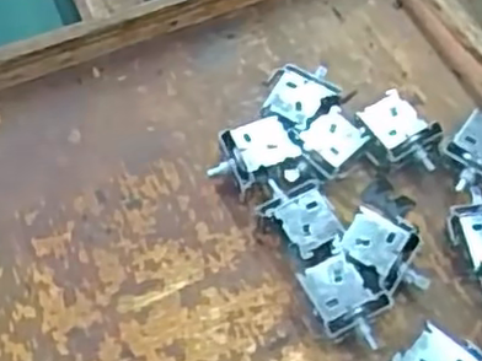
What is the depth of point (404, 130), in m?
0.48
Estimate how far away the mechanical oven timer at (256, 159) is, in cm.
49.2
